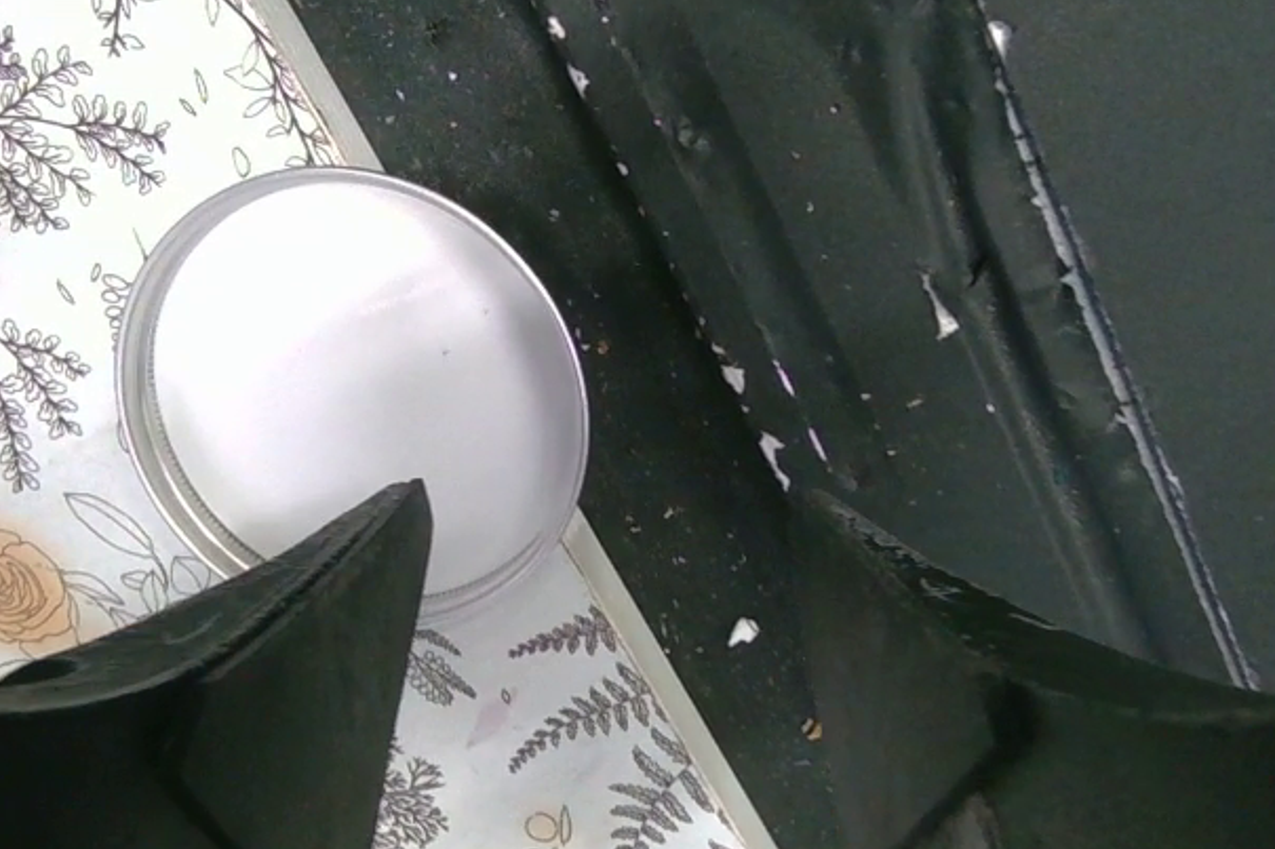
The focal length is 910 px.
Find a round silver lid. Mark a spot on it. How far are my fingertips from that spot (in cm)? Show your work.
Where the fingertips would meet: at (602, 511), depth ≈ 14.9 cm
Round silver lid: at (346, 361), depth ≈ 16.6 cm
Ahead = object depth - fingertip depth = 16.6 - 14.9 = 1.7 cm
Right of the fingertips ≈ -4.7 cm
Down from the fingertips ≈ -2.5 cm
Straight-line distance = sqrt(ahead^2 + right^2 + down^2) = sqrt(1.7^2 + (-4.7)^2 + (-2.5)^2) = 5.6 cm
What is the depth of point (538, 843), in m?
0.20
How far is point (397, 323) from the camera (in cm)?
16.2
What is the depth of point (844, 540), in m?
0.12
